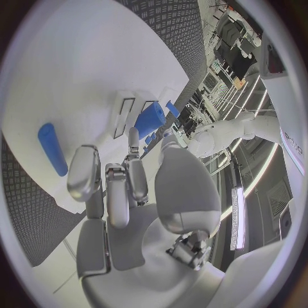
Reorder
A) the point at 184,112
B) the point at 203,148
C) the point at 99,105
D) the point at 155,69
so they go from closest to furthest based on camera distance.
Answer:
the point at 99,105 < the point at 155,69 < the point at 203,148 < the point at 184,112

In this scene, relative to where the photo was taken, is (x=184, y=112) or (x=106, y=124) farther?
(x=184, y=112)

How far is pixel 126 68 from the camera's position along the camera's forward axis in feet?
0.23

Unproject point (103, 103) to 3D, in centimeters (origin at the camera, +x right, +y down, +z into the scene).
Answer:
(-5.2, -4.3, 7.8)

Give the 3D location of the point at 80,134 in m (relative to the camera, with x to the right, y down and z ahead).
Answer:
(-0.080, -0.017, 0.076)

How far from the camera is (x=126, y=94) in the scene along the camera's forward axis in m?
0.09

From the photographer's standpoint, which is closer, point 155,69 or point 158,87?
point 155,69

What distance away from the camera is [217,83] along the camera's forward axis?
1.58m

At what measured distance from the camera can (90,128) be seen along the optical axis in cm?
8.5

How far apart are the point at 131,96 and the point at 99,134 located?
59 mm

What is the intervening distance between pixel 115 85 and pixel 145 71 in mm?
44

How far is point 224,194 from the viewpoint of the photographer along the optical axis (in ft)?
6.13

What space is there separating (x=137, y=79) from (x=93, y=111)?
0.06 m

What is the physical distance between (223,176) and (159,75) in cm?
317.9

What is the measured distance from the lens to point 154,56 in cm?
8.5

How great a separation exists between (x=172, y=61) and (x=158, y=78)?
0.130 ft

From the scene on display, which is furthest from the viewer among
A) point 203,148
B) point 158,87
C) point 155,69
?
point 203,148

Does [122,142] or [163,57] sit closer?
[163,57]

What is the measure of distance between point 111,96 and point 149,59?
0.193 ft

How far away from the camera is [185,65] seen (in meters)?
0.16

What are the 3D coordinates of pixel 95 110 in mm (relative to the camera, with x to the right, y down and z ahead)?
(-59, -37, 76)

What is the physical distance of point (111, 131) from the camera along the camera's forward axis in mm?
114

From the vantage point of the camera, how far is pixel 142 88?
0.365ft
